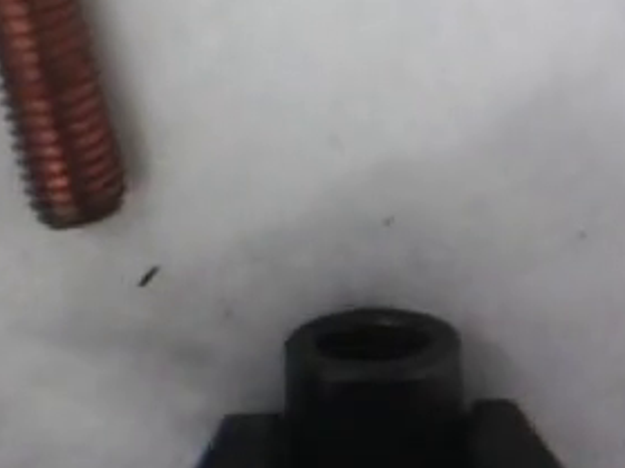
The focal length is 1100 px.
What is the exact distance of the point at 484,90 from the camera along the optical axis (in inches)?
4.22

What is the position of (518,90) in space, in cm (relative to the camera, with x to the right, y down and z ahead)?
(2.0, -1.4, 10.7)

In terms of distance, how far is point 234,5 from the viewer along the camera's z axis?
10.3 cm

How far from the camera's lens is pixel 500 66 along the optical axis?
0.106 m

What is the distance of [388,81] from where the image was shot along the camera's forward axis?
10.6 centimetres

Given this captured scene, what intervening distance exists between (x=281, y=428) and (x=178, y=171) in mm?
29

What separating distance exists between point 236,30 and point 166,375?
0.036 meters

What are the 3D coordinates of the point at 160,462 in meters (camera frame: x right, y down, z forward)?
(-0.016, 0.024, 0.118)

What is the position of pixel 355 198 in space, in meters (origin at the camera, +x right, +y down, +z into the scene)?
(0.004, -0.004, 0.110)

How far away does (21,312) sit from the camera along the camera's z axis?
0.111 metres

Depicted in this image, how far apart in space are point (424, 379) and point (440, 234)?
0.018 metres

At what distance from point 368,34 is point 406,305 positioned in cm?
2.9

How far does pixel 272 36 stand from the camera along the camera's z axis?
0.104m

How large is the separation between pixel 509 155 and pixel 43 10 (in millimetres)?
47

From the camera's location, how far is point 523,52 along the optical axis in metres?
0.106

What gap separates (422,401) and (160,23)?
43mm

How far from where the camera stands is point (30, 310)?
0.364 feet

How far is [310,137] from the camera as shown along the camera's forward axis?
0.107 meters
